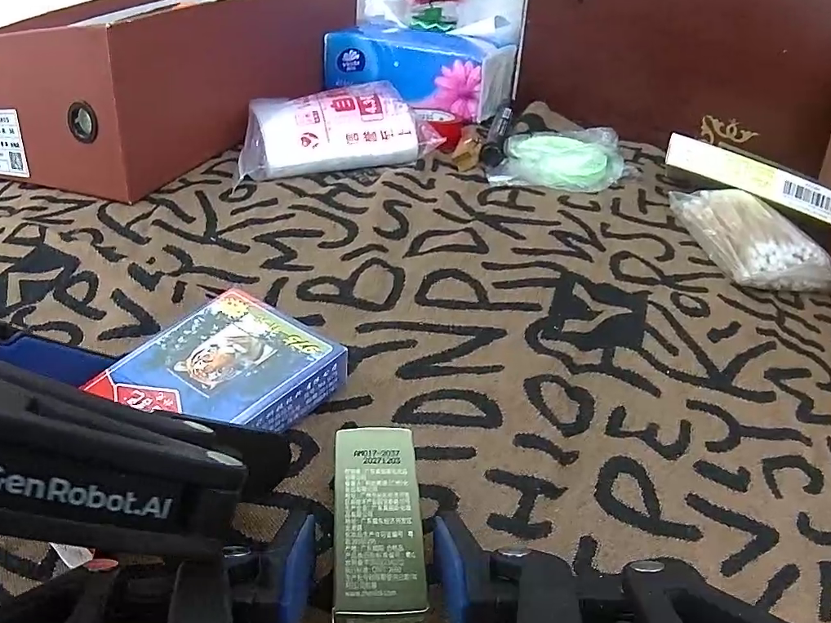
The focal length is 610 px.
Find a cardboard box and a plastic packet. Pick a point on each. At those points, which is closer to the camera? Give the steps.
Cardboard box: at (380, 577), depth ≈ 12.5 cm
Plastic packet: at (757, 246), depth ≈ 26.9 cm
Comparison: 12.5 < 26.9
Closer to the camera: cardboard box
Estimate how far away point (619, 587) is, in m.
0.087
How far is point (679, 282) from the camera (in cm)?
27.9
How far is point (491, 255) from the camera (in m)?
0.290
